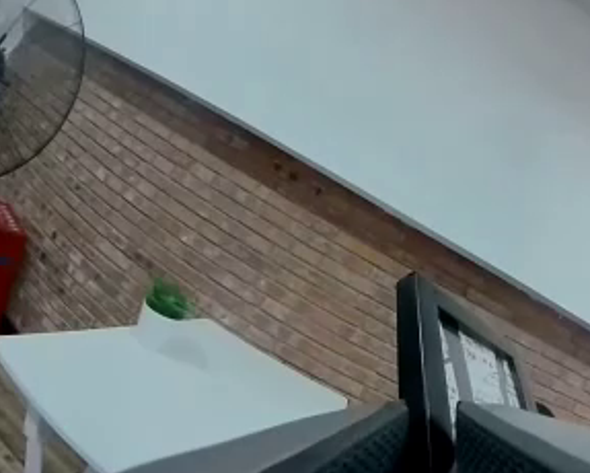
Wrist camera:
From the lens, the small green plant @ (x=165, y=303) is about 766 millimetres away.
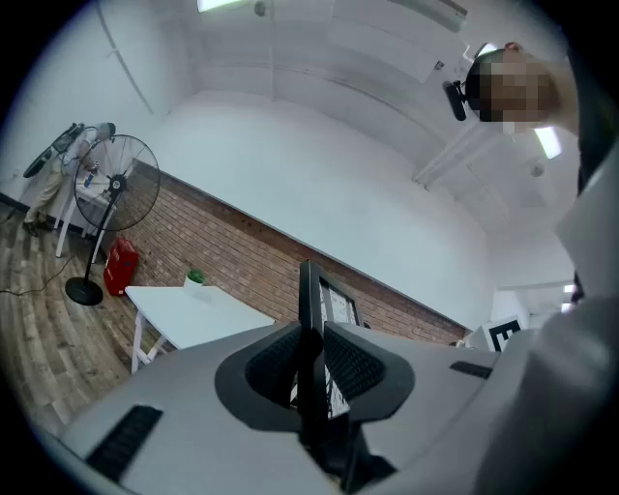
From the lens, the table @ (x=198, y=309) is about 622 millimetres away.
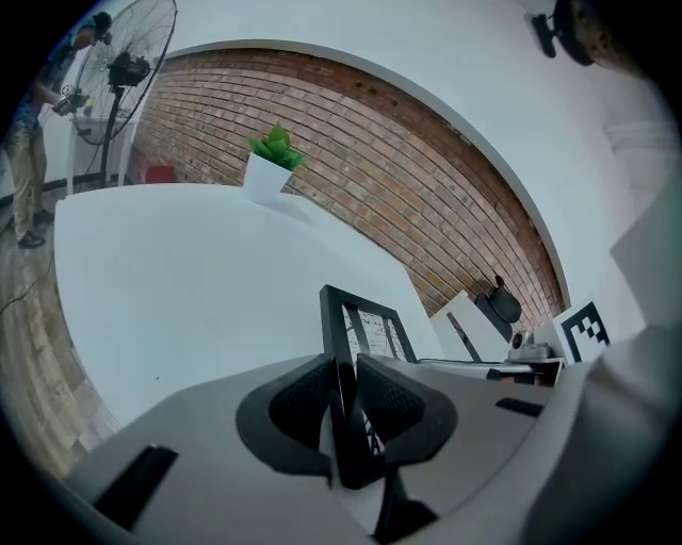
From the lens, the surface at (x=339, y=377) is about 106 millimetres away.
